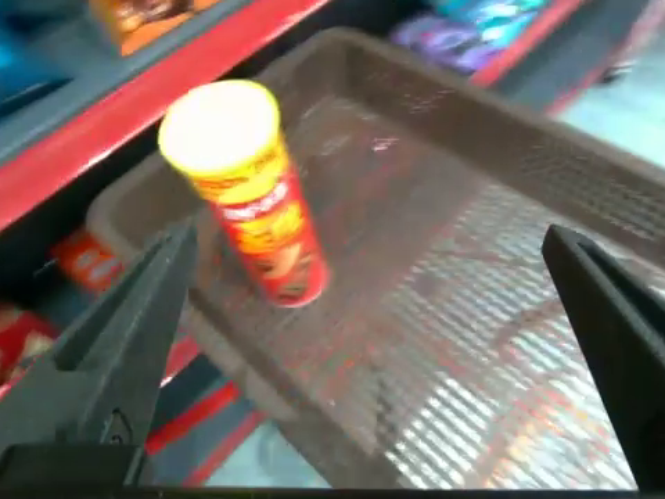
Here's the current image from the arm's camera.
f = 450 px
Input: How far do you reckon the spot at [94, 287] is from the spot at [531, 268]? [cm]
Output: approximately 65.2 cm
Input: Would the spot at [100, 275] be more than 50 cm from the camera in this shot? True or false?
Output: true
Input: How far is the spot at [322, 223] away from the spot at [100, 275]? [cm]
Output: approximately 45.0 cm
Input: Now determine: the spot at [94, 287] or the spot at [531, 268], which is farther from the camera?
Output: the spot at [94, 287]
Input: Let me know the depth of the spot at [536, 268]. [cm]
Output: approximately 42.9 cm
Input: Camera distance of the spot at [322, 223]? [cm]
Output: approximately 48.2 cm
